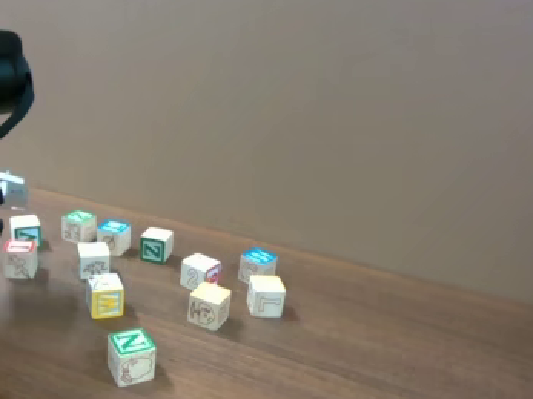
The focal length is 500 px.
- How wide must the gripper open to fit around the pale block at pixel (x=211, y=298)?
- 37 millimeters
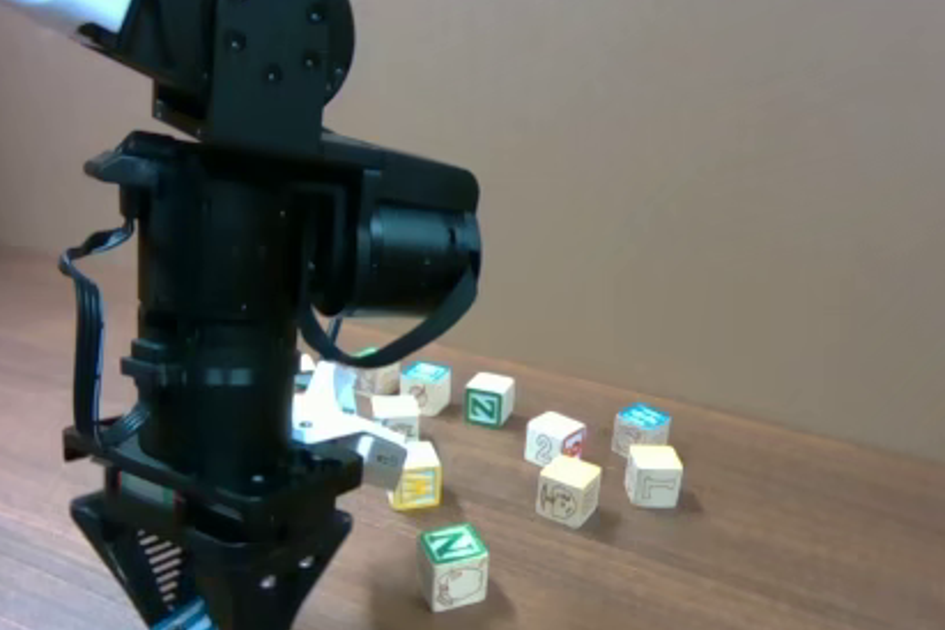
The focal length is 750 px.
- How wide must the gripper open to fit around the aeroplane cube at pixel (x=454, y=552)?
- 35 millimeters
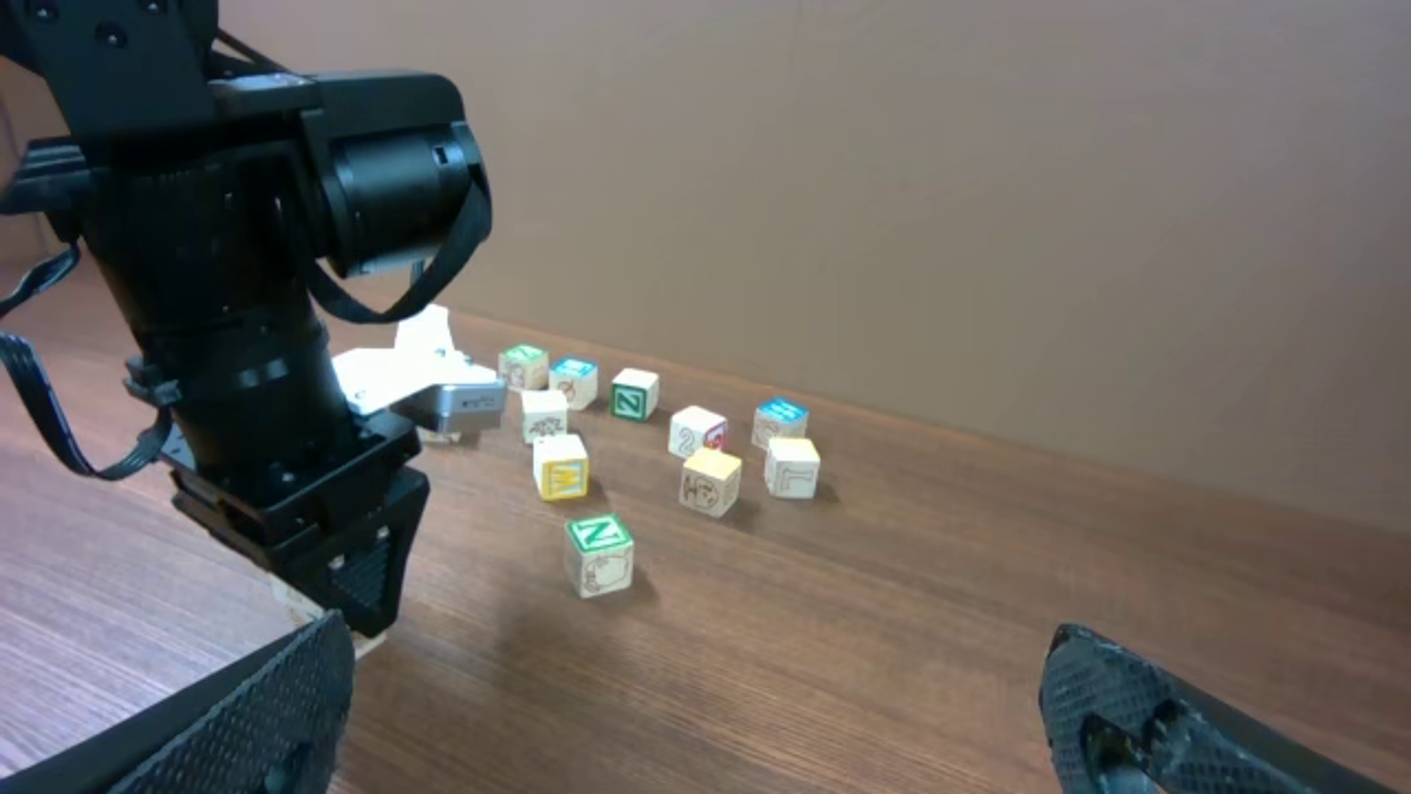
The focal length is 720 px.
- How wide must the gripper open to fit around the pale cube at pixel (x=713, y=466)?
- 37 millimeters
